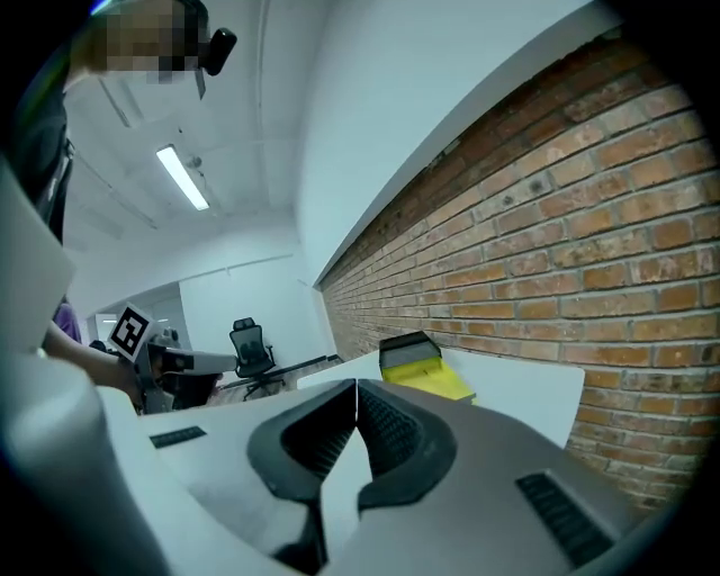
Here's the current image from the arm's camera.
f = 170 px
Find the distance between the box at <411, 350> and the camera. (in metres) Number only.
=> 0.589
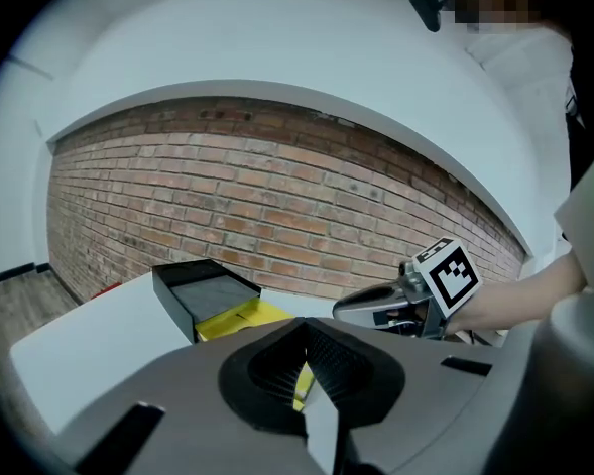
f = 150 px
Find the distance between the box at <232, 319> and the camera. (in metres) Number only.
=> 0.334
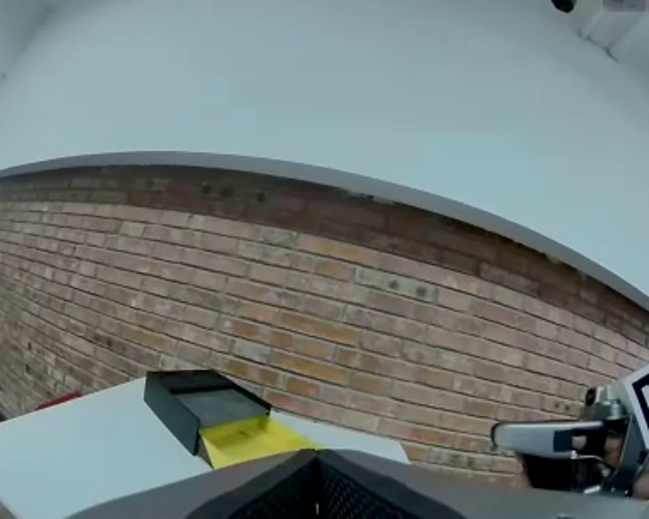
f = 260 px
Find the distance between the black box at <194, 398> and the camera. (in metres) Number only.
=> 0.470
